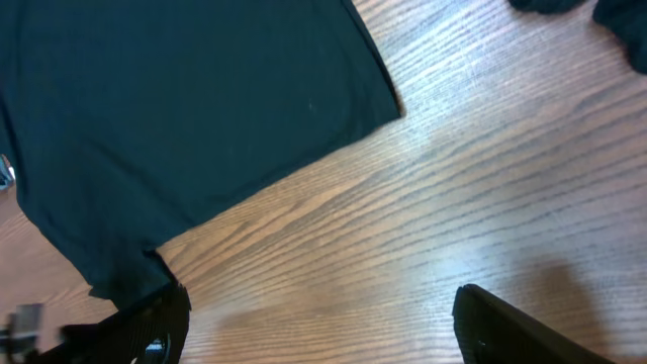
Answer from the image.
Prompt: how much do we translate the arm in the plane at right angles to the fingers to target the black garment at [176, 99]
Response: left by 0.158 m / up by 0.004 m

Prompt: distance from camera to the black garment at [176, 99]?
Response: ~0.353 m

